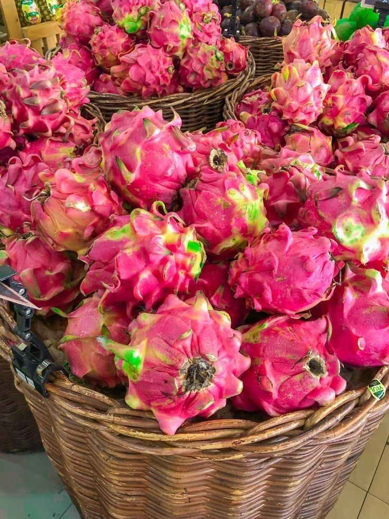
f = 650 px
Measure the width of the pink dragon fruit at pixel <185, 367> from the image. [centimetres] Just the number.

9.5

